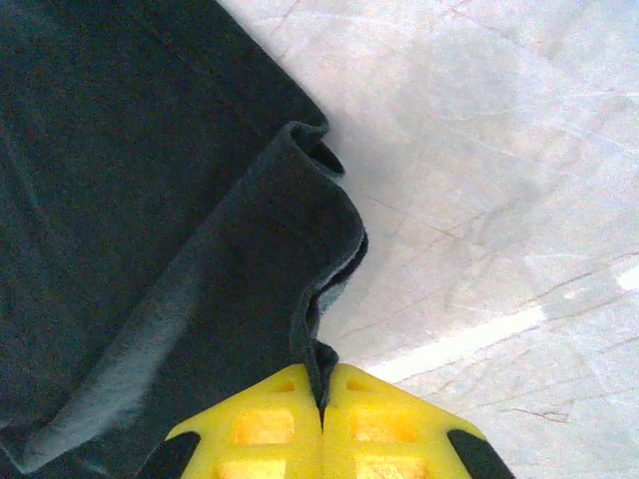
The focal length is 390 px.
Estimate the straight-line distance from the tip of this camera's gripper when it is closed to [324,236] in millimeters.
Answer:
54

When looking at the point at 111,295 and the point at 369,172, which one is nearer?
the point at 369,172

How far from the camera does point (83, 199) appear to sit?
0.536 ft

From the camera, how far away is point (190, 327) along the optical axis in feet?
0.556

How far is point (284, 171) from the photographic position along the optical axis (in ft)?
0.418

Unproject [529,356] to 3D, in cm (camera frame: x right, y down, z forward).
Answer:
(7.3, 4.0, 13.3)

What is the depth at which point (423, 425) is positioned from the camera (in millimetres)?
63

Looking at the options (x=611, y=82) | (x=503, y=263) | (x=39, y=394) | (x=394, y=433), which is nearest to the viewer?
(x=394, y=433)

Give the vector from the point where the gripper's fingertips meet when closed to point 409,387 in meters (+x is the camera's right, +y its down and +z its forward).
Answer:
(0.036, 0.022, 0.060)

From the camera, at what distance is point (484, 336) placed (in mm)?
135

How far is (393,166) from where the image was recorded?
12.4 cm

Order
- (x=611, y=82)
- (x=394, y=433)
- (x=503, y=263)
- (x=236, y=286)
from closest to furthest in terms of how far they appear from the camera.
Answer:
(x=394, y=433) < (x=611, y=82) < (x=503, y=263) < (x=236, y=286)

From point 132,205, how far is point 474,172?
0.421 feet

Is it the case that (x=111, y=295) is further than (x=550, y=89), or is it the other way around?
(x=111, y=295)

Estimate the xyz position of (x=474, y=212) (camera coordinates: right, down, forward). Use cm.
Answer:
(5.0, -0.9, 12.1)

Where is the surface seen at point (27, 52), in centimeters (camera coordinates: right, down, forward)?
(-10.6, -6.9, 14.3)

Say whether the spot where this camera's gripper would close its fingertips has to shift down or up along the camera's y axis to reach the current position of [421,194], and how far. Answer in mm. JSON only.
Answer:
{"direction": "up", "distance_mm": 50}

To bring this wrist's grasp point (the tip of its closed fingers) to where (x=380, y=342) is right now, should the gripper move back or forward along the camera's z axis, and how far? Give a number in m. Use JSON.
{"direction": "forward", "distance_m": 0.056}

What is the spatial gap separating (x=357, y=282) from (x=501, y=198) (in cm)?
5.5

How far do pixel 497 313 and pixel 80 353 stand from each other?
0.657 feet

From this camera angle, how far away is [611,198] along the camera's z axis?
0.356 ft

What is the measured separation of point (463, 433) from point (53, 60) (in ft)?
0.568

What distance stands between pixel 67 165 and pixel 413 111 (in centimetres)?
13.8

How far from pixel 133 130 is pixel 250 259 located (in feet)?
0.212

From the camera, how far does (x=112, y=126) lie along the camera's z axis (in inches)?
5.75

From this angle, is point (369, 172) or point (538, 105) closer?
point (538, 105)

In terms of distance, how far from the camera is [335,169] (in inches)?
5.01
